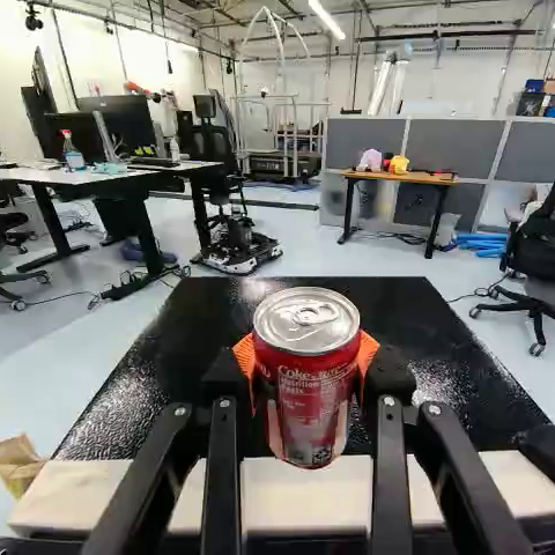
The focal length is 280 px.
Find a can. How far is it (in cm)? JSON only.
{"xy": [308, 326], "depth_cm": 13.7}
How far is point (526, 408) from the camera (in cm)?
28.4
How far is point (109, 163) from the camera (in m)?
1.823
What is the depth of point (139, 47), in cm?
583.8
